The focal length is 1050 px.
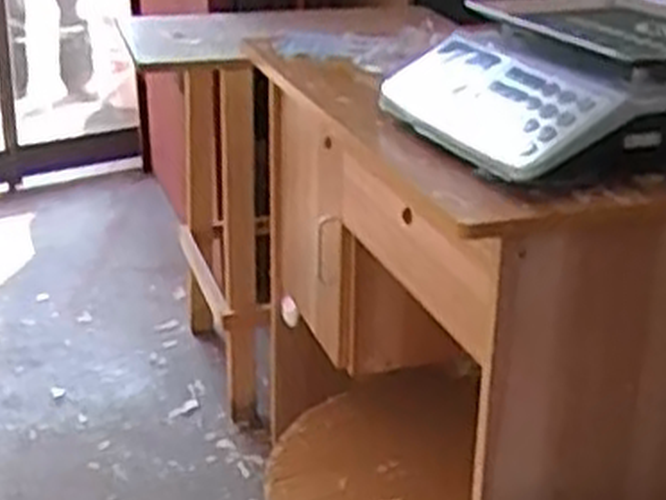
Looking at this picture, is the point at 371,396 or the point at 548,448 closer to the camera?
the point at 548,448

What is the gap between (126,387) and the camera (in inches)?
80.92

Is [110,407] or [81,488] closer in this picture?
[81,488]

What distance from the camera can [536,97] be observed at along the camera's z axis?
37.37 inches

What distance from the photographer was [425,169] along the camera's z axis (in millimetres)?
972

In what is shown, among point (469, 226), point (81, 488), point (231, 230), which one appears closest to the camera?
point (469, 226)

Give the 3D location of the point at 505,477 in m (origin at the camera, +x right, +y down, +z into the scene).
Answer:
(0.171, 0.226, 1.046)

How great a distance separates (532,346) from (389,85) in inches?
12.39

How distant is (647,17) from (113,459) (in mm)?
1205

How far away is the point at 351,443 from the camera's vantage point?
4.966ft

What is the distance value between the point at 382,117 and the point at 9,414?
1228 mm

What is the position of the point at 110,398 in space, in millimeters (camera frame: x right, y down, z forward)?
(-431, 287, 2027)

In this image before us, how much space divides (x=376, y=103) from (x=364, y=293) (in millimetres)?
343

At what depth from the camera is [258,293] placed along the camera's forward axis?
183.7cm

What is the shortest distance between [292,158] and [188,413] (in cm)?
63.8

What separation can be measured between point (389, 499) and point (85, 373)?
0.89 meters

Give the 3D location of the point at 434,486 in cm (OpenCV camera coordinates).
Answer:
(13.6, 31.8, 141.6)

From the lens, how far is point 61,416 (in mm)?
1980

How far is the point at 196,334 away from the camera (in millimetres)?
2184

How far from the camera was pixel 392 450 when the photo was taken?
1.49m

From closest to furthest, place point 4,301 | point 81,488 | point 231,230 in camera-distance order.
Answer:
point 81,488 < point 231,230 < point 4,301

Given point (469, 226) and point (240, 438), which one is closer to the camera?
point (469, 226)

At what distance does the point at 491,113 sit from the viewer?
101.8 centimetres
